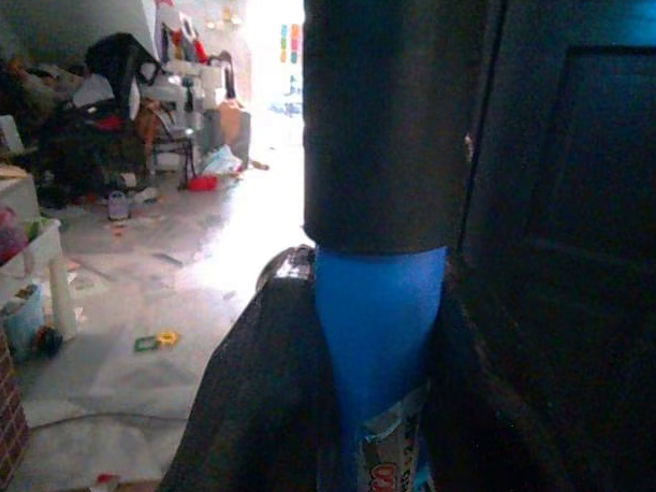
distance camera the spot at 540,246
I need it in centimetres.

approx. 86.6 cm

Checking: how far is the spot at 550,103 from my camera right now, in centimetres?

approx. 78.9 cm

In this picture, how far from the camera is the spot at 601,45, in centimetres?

approx. 72.6 cm

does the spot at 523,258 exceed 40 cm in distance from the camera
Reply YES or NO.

YES

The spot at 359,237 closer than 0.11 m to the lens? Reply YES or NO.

YES

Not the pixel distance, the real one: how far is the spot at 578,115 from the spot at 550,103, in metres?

approx. 0.052 m

